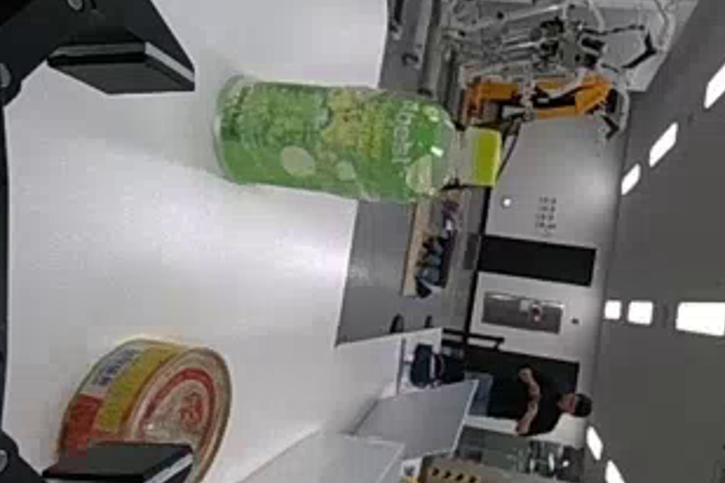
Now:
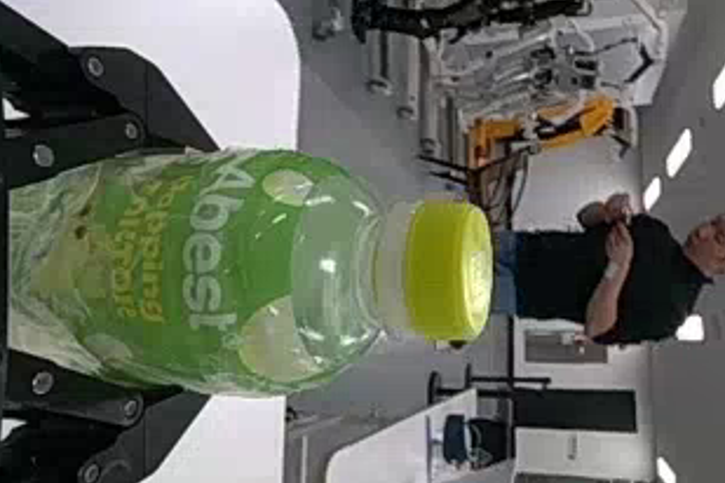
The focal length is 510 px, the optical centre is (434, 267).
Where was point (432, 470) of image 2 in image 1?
[401, 385]
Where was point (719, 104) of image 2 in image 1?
[708, 103]
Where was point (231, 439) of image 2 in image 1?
[317, 291]
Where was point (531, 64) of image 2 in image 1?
[539, 34]
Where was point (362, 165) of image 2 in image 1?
hidden
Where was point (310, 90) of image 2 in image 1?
hidden
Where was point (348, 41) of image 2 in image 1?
out of view
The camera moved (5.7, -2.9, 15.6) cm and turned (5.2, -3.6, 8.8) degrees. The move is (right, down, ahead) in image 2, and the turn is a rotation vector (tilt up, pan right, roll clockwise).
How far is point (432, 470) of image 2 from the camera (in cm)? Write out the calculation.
Match in image 1: (401, 385)
Lens distortion: small
With the camera's turn undone = (401, 385) rotated by (-5.2, 3.6, -8.8) degrees = (455, 436)
Parallax in y = 436 - 470 = -34 px
Pixels from centre = 436 - 267 = 169 px
Depth = (focal length * move down - pixels from centre * move ahead) / parallax = (510 * (-2.9) - 169 * 15.6) / (-34) = (-1479 - 2636.4) / (-34) = -4115.4 / (-34) = 121.0 cm
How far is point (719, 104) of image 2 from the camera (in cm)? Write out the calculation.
Match in image 1: (708, 103)
Lens distortion: small
With the camera's turn undone = (708, 103) rotated by (-5.2, 3.6, -8.8) degrees = (717, 106)
Parallax in x = 717 - 719 = -2 px, too small to triangulate
Depth ~ 532.9 cm
